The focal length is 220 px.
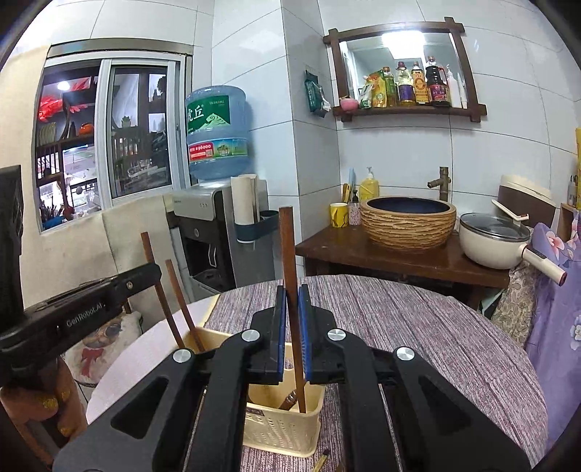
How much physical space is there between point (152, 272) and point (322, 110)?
2.941 feet

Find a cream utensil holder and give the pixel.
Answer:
(287, 428)

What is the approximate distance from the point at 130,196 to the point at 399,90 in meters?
1.25

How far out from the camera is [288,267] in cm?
11.3

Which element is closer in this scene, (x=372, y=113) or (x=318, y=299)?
(x=318, y=299)

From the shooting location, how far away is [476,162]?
702 millimetres

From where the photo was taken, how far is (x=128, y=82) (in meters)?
0.63

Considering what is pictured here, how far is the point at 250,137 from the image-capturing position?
0.89 m

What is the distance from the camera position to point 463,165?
744 millimetres

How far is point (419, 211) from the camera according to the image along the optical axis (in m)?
0.83

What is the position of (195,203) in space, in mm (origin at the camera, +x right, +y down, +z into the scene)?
(-350, -113, 763)

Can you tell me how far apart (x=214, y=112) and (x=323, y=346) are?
0.84 meters

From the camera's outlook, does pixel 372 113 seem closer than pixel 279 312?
No

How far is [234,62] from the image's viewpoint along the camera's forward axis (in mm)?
811

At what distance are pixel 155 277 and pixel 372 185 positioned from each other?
1.01 metres

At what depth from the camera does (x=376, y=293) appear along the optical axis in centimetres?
48.3

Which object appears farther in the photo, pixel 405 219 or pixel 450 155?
pixel 450 155

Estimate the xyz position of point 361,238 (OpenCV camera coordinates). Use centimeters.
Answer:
(28.1, 1.4, 85.9)
